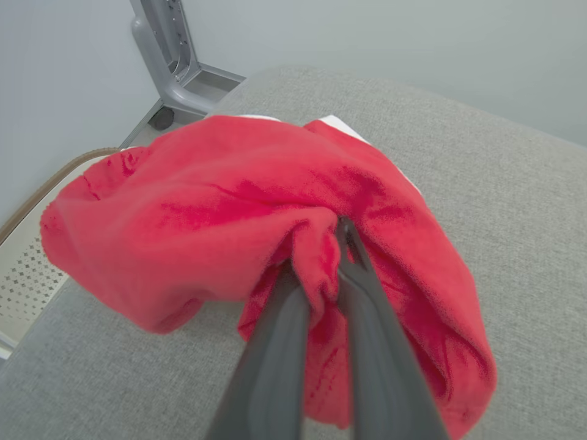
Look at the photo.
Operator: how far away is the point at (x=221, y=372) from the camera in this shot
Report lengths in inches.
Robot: Maybe 6.6 inches.
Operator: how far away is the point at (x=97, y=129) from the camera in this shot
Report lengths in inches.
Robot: Maybe 21.6 inches.
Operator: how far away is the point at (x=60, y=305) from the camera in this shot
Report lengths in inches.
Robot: Maybe 8.0 inches.
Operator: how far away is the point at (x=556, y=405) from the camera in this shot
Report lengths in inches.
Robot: Maybe 6.0 inches.
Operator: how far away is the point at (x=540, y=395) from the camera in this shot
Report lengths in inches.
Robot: Maybe 6.1 inches.
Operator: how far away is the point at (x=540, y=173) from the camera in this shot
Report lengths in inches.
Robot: Maybe 9.4 inches.
